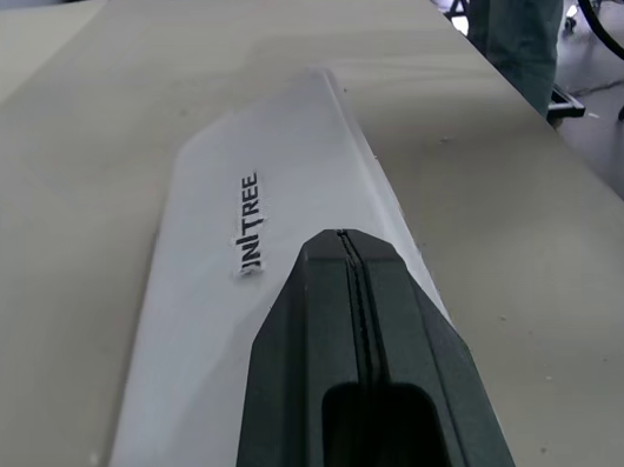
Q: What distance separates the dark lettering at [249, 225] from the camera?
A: 5in
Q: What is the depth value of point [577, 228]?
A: 8in
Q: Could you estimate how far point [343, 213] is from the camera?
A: 5in
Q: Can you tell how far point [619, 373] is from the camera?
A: 6in
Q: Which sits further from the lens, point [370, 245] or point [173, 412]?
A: point [173, 412]
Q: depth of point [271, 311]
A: 3in
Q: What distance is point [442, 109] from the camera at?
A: 11in
